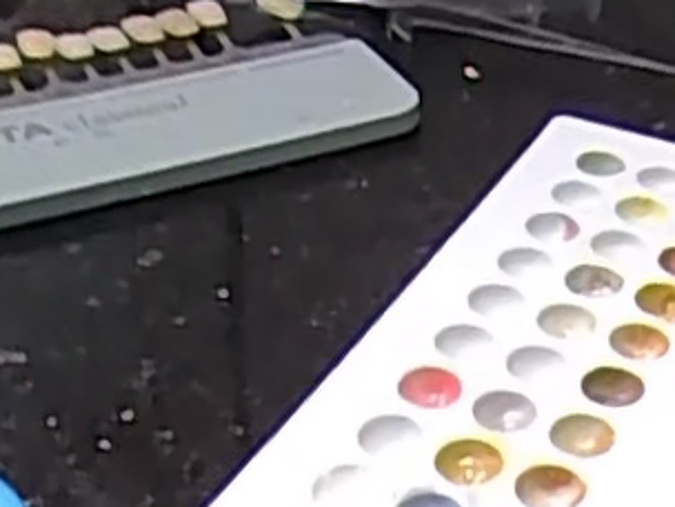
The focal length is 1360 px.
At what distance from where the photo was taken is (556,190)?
0.889 ft

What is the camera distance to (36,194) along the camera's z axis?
0.285m

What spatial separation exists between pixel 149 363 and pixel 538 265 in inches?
2.87

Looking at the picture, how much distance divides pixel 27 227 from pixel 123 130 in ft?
0.117

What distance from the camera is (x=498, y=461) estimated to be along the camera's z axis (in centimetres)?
20.4

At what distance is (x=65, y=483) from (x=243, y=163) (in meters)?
0.099

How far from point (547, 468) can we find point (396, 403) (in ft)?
0.091

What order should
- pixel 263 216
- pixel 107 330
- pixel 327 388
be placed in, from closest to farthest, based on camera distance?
pixel 327 388 → pixel 107 330 → pixel 263 216

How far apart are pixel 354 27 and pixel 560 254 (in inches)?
4.60

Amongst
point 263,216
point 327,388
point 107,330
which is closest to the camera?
point 327,388

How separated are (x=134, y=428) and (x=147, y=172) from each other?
0.251 ft

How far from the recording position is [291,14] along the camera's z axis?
35.8 centimetres

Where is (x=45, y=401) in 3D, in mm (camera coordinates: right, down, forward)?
(-49, 25, 238)

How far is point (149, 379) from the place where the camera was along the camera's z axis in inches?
9.53

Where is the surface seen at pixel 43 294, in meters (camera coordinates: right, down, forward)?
(-0.056, 0.008, 0.269)

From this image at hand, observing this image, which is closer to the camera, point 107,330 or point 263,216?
point 107,330

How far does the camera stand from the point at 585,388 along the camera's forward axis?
8.62 inches

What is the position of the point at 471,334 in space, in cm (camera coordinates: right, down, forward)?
(2.3, 1.4, 23.3)

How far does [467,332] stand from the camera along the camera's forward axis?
234 millimetres

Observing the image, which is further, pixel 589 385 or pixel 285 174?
pixel 285 174

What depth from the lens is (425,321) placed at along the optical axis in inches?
9.15

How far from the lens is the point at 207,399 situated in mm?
237

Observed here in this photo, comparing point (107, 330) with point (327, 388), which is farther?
point (107, 330)
